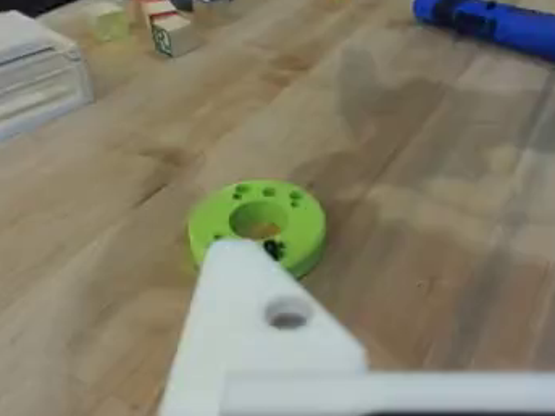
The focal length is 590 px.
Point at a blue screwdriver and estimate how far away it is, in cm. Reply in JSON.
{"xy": [541, 34], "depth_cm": 61.9}
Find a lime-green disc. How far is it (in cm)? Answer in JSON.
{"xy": [265, 212], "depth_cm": 40.1}
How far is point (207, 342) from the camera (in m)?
0.105
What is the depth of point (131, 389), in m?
0.305
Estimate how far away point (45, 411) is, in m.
0.292
